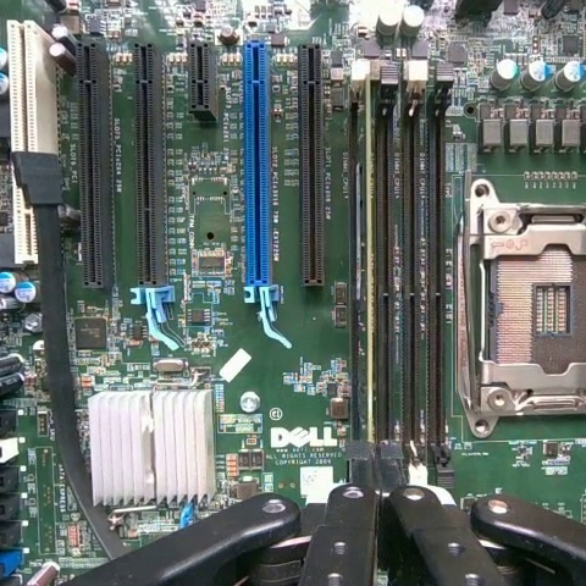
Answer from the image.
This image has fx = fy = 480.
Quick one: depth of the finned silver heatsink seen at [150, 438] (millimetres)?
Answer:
About 182 millimetres.
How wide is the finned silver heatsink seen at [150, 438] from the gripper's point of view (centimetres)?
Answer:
About 4.5 centimetres.
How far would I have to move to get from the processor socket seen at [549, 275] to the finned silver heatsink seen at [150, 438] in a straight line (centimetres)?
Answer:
About 16.8 centimetres.
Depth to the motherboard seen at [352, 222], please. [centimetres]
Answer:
About 18.8 centimetres.
